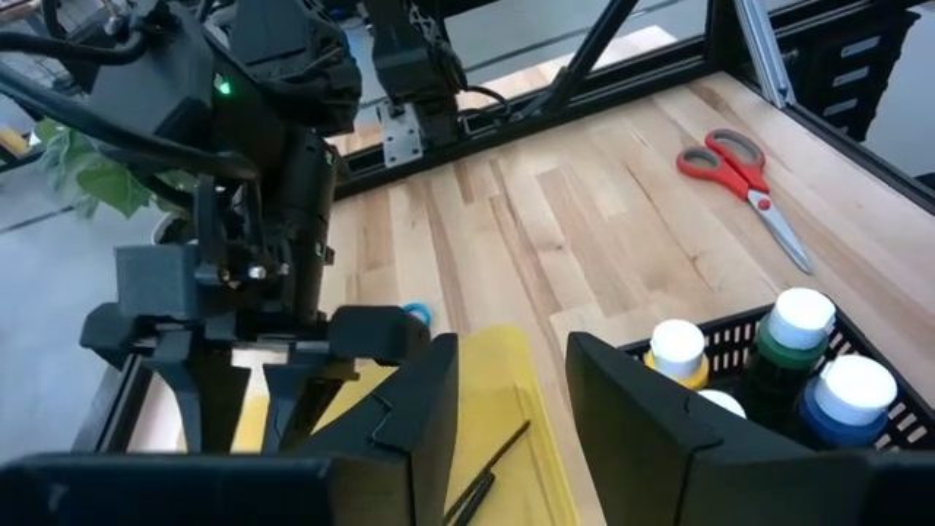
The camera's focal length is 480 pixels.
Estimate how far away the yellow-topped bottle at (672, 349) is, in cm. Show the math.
True size ≈ 3.2 cm
Opposite edges: (651, 342), (707, 361)
Size in pixels = sqrt((707 - 651)^2 + (361 - 342)^2) = 59 px
Distance = focal length * true size / size in pixels = 480 * 3.2 / 59 = 26.0 cm
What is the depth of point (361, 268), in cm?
51.7
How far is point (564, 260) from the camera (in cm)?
44.8
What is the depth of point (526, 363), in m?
0.339
